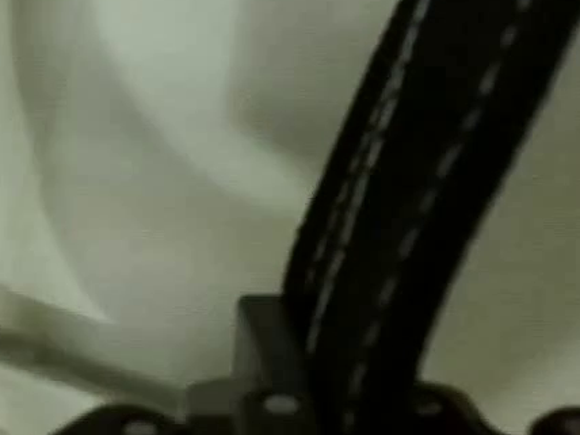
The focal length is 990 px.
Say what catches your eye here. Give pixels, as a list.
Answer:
- stitched handles (465, 63)

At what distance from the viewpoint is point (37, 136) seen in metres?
0.257

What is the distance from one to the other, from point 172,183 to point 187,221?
0.035 feet

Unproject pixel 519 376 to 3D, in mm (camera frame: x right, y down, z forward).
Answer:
(53, 38, 250)

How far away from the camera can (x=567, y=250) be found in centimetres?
25.1

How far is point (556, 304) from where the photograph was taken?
251 mm

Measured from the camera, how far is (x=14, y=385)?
23.1 centimetres

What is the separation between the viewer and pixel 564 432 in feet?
0.413

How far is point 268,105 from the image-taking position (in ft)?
0.831

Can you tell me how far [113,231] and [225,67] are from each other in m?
0.051

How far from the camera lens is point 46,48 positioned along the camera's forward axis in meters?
0.258

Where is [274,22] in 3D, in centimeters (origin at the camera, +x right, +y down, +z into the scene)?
(-0.5, -4.9, 25.5)

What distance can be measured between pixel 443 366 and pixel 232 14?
0.102 meters

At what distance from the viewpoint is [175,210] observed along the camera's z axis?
9.95 inches

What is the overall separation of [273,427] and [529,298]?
141 millimetres
